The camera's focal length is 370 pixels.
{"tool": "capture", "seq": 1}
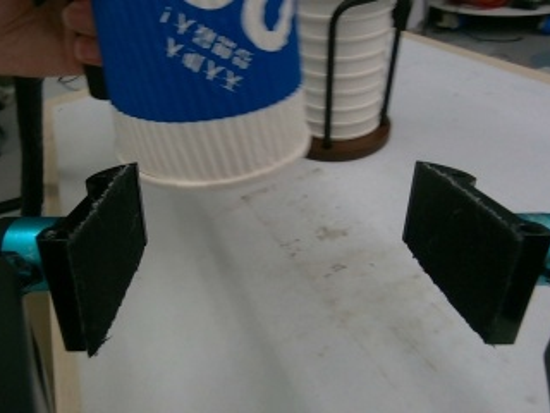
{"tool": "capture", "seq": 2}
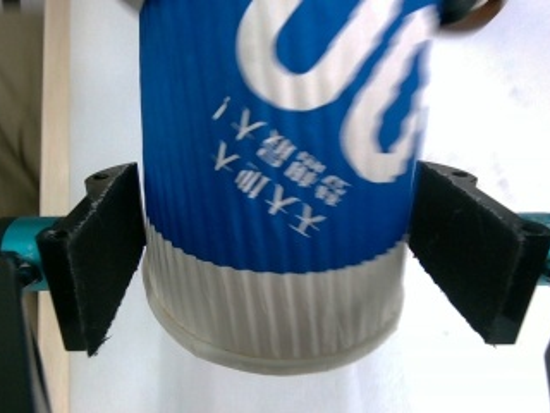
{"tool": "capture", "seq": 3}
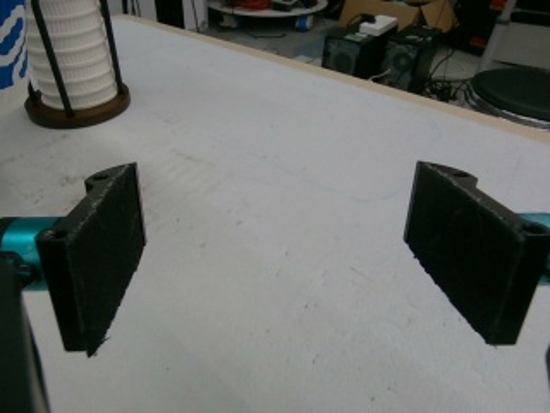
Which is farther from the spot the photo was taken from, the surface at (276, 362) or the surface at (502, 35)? the surface at (502, 35)
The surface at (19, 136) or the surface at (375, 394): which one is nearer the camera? the surface at (375, 394)
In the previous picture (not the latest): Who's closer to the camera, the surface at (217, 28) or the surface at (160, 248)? the surface at (217, 28)
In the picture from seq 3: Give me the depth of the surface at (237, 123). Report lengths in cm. 38.0 cm
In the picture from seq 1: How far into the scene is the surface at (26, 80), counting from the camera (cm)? 22.4 cm
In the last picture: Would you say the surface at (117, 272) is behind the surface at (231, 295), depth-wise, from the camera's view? no
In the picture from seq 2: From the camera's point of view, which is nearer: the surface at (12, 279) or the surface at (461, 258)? the surface at (12, 279)
